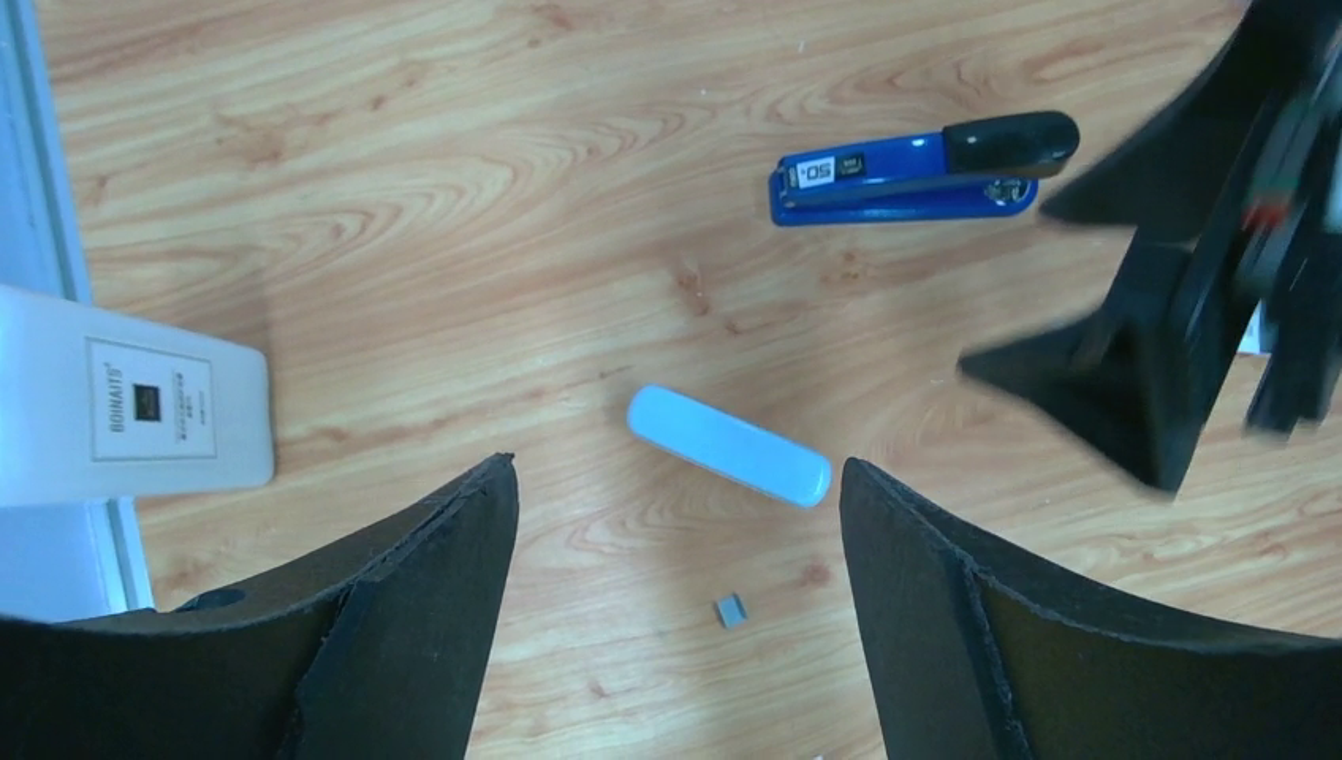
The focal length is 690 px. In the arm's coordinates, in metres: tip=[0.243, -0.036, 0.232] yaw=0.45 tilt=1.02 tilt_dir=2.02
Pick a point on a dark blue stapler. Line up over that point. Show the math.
Dark blue stapler: at (962, 173)
Where the gripper would land: (678, 471)
Offset right in the image ~ 0.140 m
Offset up in the image ~ 0.148 m
Image right, in the arm's axes = (cos(yaw), sin(yaw)) = (cos(0.45), sin(0.45)) = (0.900, 0.435)
Image up, in the arm's axes = (-sin(yaw), cos(yaw)) = (-0.435, 0.900)
Move = offset right * image right + offset up * image up = 0.140 * (0.900, 0.435) + 0.148 * (-0.435, 0.900) = (0.062, 0.194) m
Goal = tip + move = (0.243, -0.036) + (0.062, 0.194) = (0.305, 0.158) m
Length of the move = sqrt(0.062**2 + 0.194**2) = 0.204 m
Lined up before the move (within 0.02 m)? 0.204 >= 0.02, so no
